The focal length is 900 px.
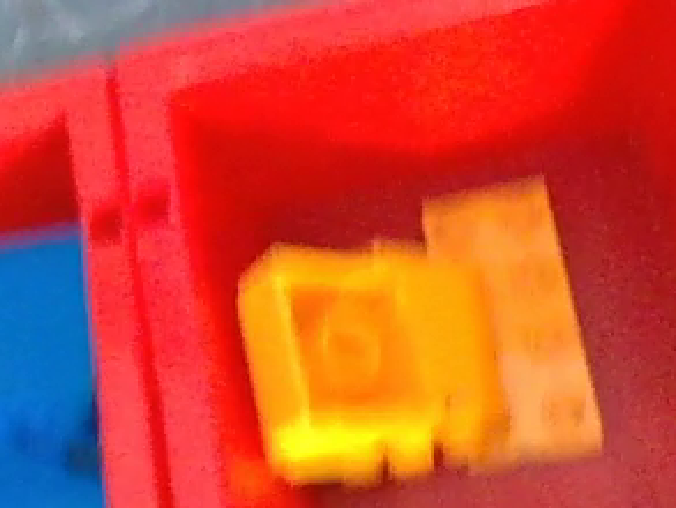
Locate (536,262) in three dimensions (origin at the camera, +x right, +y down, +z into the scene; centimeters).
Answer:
(4.7, 0.2, 21.2)

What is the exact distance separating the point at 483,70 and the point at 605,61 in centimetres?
2.8

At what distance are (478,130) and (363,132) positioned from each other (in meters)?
0.03

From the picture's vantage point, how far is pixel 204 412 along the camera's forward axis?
153 millimetres

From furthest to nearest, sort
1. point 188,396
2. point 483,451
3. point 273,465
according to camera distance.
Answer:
point 483,451
point 273,465
point 188,396

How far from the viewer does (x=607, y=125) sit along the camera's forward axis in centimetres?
22.3

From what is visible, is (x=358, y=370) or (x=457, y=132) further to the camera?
(x=457, y=132)

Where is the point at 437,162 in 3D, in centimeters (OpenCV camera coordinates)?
(2.5, -2.3, 22.9)

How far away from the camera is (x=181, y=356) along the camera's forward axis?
15.7 cm

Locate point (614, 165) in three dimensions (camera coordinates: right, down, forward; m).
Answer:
(0.072, -0.023, 0.230)

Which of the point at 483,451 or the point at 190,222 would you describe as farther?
the point at 483,451

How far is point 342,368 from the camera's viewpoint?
0.17 m

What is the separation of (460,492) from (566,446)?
0.094ft

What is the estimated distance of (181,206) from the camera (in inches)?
6.56

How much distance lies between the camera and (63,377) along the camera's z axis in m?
0.18

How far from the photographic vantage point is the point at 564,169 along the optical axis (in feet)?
0.76

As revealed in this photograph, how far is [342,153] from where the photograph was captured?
215 millimetres

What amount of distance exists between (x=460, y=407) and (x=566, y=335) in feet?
0.12

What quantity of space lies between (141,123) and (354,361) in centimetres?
6.0

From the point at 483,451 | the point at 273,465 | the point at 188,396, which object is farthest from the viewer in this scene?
the point at 483,451

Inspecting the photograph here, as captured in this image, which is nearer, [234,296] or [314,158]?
[234,296]

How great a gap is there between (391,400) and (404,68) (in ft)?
0.22

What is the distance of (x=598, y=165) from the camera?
23.1cm
